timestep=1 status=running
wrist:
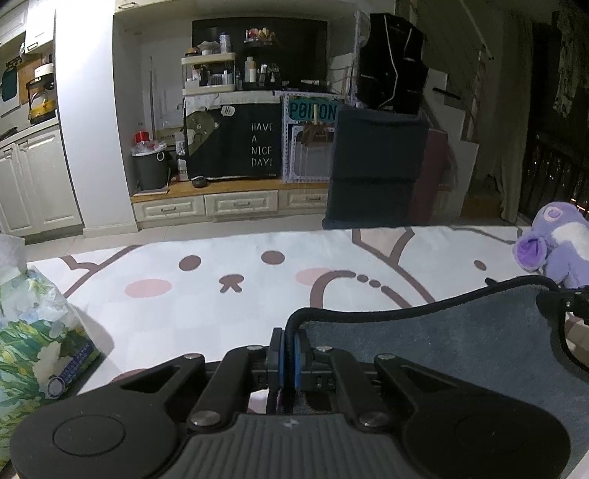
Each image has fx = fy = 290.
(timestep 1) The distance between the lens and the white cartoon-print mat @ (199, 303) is 0.24 m.
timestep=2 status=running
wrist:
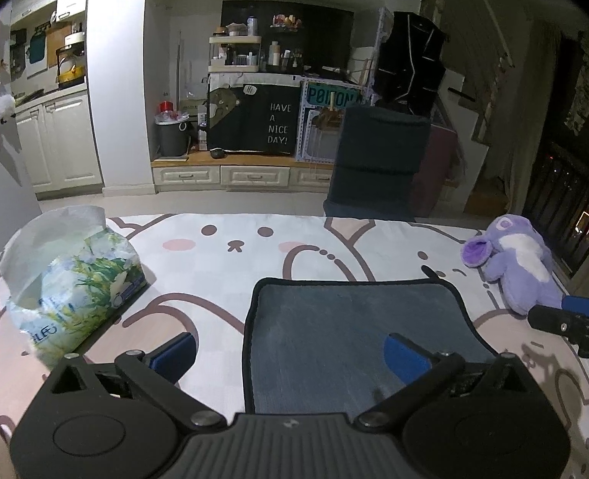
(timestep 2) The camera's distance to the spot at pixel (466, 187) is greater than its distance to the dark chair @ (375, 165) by 1.08 m.
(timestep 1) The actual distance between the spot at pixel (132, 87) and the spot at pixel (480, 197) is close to 2.97 m.
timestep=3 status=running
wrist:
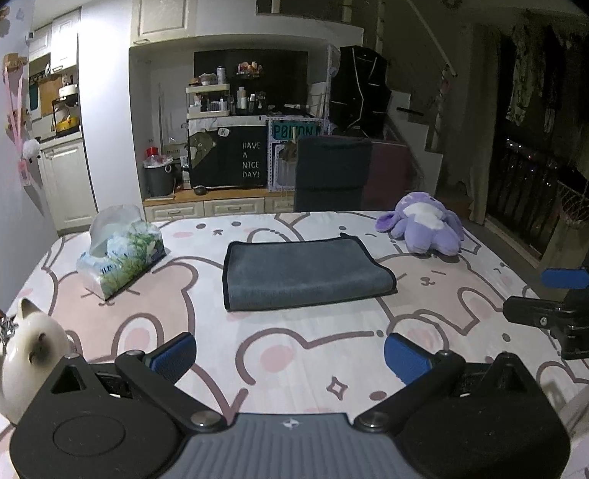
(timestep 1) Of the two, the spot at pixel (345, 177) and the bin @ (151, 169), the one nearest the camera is the spot at pixel (345, 177).
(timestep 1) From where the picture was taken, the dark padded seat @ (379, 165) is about 0.98 m away.
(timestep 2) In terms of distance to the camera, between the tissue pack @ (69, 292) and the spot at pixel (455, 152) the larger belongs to the spot at pixel (455, 152).
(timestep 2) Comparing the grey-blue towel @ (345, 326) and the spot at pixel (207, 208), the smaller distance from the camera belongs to the grey-blue towel @ (345, 326).
